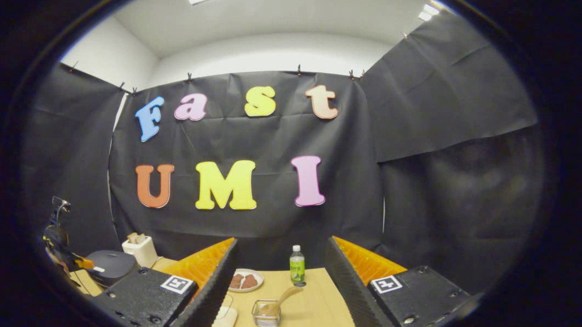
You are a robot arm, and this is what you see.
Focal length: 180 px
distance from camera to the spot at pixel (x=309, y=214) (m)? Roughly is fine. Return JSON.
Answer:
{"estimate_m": 0.91}
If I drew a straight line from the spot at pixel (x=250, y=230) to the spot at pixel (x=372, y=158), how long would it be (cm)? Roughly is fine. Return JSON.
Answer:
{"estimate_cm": 84}
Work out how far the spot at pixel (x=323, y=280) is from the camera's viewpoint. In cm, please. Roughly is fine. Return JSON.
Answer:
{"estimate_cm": 60}
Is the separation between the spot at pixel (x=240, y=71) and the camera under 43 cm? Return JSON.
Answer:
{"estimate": false}
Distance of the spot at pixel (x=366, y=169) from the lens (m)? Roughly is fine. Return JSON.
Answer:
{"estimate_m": 0.96}
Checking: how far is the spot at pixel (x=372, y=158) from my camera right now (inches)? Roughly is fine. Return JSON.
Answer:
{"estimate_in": 38}
